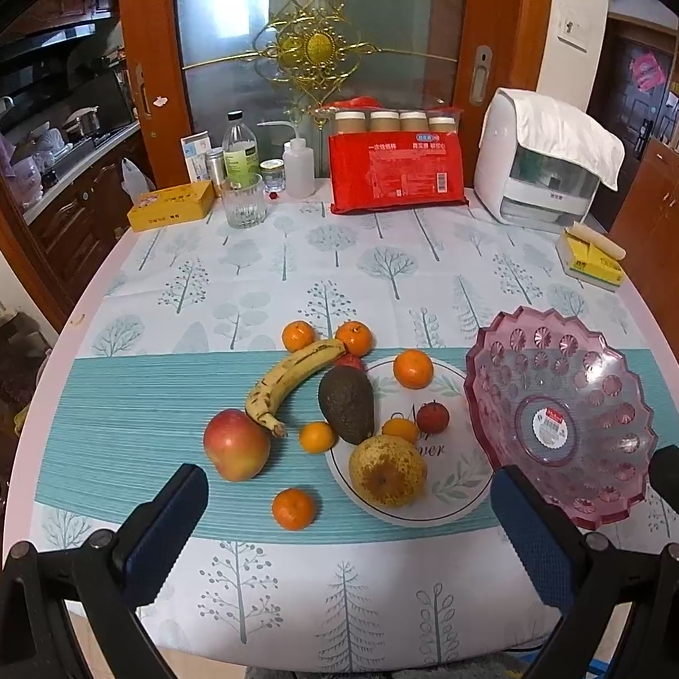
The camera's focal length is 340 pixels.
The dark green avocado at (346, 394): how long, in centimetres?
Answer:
8
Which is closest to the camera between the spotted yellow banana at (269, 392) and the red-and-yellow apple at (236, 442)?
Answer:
red-and-yellow apple
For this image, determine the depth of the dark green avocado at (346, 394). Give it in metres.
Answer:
0.32
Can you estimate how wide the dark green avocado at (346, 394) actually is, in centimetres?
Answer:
5
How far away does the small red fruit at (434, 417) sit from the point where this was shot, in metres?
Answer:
0.34
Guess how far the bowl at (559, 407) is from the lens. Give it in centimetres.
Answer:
37
